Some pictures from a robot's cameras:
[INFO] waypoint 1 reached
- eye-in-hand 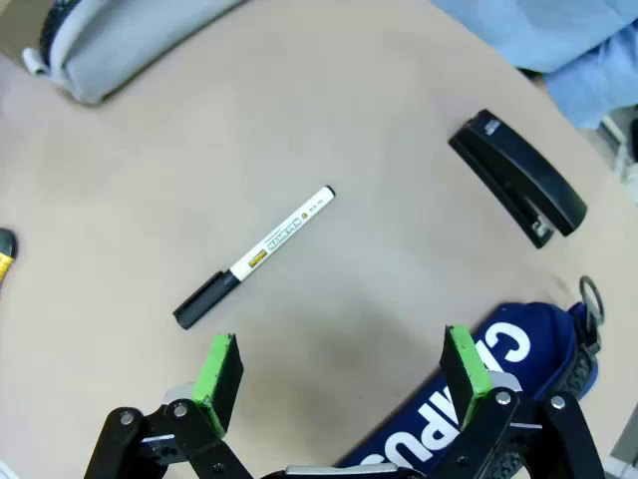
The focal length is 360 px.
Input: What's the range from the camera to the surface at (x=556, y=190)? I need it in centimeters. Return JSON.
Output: {"result_cm": 22.3}
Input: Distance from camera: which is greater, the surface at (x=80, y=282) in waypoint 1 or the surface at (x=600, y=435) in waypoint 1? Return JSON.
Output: {"result": "surface at (x=600, y=435) in waypoint 1"}
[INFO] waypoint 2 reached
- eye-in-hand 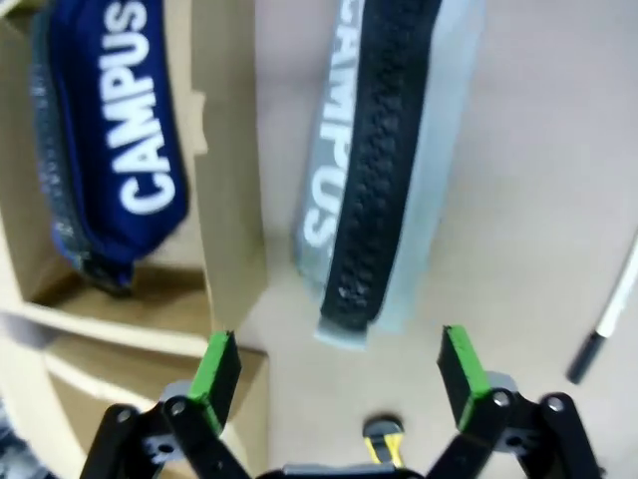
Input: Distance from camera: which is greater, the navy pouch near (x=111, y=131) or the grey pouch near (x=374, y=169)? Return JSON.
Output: {"result": "navy pouch"}
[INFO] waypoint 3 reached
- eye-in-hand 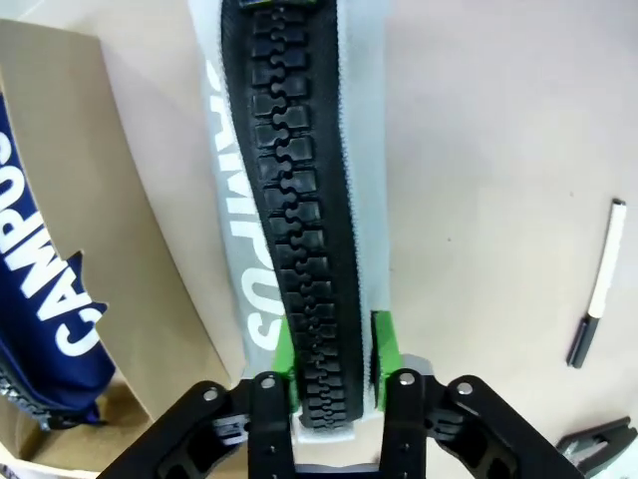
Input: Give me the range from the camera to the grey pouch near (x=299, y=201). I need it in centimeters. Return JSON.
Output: {"result_cm": 8.7}
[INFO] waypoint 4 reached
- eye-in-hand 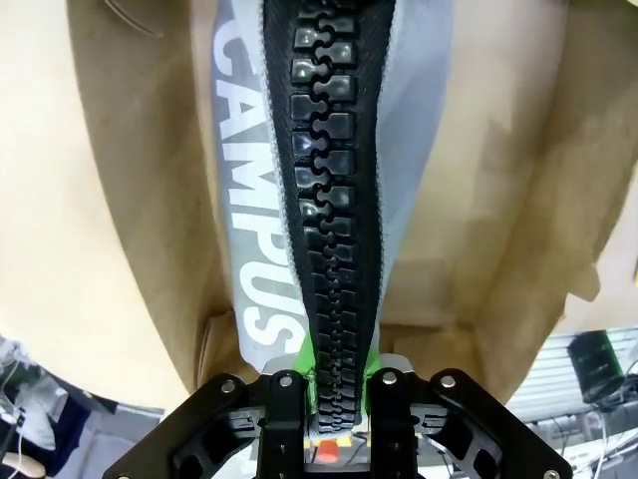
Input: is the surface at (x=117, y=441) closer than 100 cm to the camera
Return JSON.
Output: {"result": false}
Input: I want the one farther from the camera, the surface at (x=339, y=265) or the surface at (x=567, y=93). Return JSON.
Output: {"result": "surface at (x=567, y=93)"}
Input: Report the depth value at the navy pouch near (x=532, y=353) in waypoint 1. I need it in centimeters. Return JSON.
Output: {"result_cm": 23.0}
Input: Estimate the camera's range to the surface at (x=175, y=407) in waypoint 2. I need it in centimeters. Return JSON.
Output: {"result_cm": 9.1}
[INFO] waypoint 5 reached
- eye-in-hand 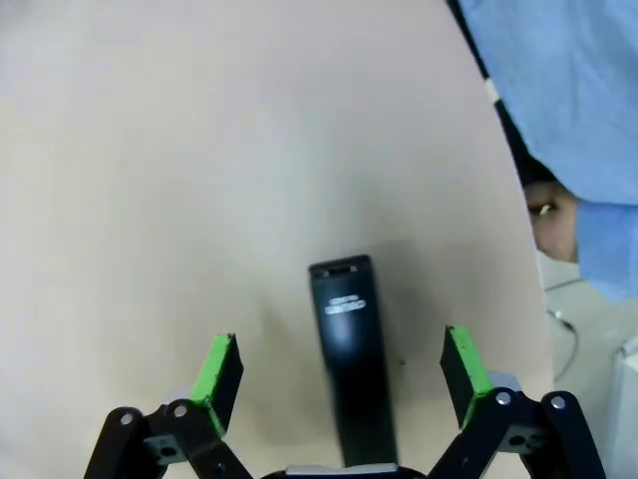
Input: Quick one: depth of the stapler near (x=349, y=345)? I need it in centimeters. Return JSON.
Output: {"result_cm": 15.5}
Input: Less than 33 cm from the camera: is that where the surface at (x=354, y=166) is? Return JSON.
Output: {"result": true}
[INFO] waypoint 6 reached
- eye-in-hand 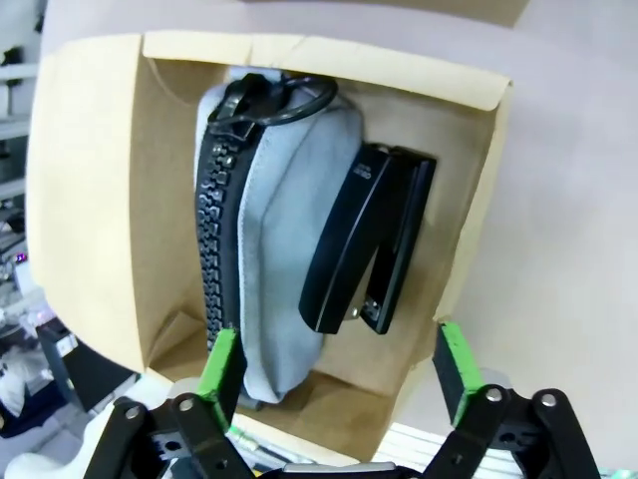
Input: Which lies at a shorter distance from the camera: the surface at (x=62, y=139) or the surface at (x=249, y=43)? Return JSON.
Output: {"result": "surface at (x=249, y=43)"}
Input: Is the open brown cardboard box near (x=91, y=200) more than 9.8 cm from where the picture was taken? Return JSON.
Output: {"result": true}
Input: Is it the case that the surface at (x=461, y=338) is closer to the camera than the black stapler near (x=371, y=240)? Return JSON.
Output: {"result": true}
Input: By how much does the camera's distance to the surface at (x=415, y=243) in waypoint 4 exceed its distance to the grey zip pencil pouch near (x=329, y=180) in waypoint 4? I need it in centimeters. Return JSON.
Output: {"result_cm": 13.7}
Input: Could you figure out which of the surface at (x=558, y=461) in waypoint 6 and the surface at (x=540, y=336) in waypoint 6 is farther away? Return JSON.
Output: {"result": "surface at (x=540, y=336) in waypoint 6"}
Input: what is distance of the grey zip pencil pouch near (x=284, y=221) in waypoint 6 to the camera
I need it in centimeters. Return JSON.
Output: {"result_cm": 17.6}
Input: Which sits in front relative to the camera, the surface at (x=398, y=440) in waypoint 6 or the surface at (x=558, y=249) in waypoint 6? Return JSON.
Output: {"result": "surface at (x=558, y=249) in waypoint 6"}
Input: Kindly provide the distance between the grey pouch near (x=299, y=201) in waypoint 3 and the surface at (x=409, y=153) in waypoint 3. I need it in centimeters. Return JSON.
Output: {"result_cm": 11.2}
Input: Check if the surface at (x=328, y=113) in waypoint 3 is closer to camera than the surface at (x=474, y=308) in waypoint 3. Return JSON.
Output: {"result": true}
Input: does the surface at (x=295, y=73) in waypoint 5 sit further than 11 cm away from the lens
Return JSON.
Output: {"result": true}
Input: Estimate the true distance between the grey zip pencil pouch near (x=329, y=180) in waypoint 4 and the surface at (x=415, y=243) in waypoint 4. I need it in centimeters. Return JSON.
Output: {"result_cm": 14.8}
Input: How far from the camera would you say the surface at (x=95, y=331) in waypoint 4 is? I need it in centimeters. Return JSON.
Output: {"result_cm": 15.8}
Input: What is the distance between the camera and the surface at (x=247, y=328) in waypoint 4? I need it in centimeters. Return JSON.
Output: {"result_cm": 17.6}
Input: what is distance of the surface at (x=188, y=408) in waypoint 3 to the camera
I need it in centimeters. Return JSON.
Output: {"result_cm": 9.1}
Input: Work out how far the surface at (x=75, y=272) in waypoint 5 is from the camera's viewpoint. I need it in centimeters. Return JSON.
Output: {"result_cm": 19.4}
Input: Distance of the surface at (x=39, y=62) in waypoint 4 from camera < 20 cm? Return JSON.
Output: {"result": true}
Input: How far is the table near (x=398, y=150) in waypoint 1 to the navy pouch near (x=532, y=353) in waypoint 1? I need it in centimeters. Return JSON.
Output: {"result_cm": 18.5}
